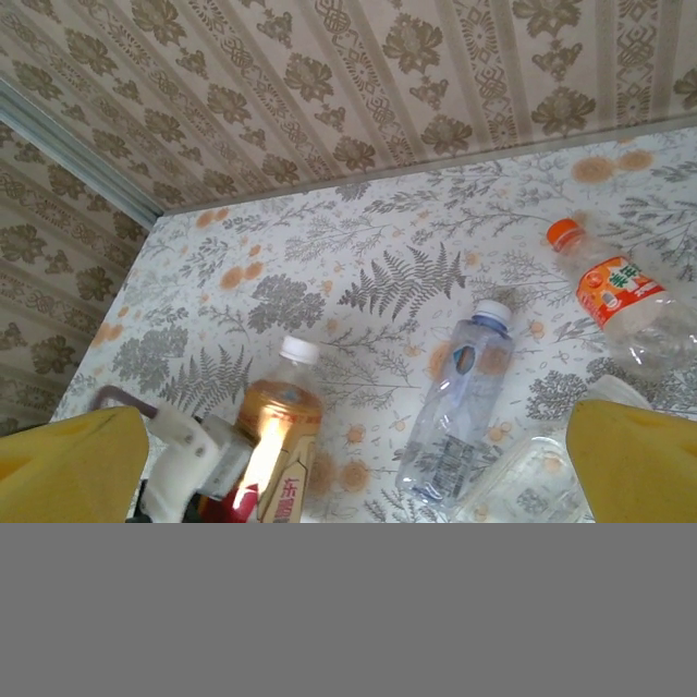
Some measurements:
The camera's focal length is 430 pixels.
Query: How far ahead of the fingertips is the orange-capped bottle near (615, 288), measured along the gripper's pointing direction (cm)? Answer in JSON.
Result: {"answer_cm": 22.3}
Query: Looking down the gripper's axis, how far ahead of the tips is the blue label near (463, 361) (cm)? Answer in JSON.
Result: {"answer_cm": 23.3}
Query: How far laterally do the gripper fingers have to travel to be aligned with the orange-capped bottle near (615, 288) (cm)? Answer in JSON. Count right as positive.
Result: {"right_cm": 21.0}
